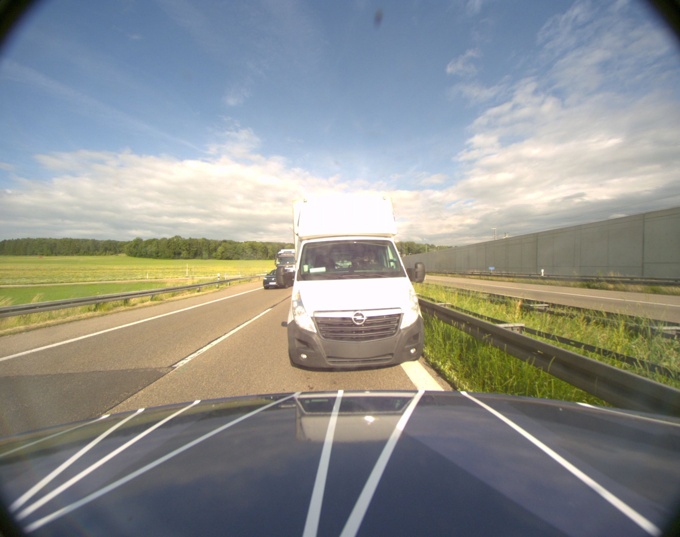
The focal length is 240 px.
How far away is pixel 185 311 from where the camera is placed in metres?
10.5

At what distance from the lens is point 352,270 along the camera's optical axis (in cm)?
496

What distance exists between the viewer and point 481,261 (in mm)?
40769

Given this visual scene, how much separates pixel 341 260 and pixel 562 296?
48.4 feet

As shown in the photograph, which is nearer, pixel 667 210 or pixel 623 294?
pixel 623 294

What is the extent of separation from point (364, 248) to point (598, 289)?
21.7 m

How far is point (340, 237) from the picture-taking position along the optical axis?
4312mm

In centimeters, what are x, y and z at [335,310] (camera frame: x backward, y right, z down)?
(-314, -8, 52)

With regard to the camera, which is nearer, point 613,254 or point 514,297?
point 514,297

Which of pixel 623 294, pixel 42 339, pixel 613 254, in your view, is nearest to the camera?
pixel 42 339

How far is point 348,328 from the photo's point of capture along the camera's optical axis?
298 centimetres

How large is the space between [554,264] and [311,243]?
33725 mm

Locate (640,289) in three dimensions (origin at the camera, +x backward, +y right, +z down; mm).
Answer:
(-14647, 18347, 1094)

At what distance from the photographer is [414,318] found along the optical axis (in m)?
3.39

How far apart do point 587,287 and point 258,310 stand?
76.5ft

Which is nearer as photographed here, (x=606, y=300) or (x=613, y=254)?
(x=606, y=300)

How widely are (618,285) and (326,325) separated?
22526 mm

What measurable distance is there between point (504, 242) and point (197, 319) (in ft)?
131

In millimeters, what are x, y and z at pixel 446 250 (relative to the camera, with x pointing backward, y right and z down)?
(-53674, 23707, -4628)

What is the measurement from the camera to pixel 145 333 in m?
6.91

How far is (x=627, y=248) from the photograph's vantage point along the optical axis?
2028 cm

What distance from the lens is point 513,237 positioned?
33.3m

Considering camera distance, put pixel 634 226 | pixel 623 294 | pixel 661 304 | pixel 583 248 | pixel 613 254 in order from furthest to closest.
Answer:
pixel 583 248 → pixel 613 254 → pixel 634 226 → pixel 623 294 → pixel 661 304
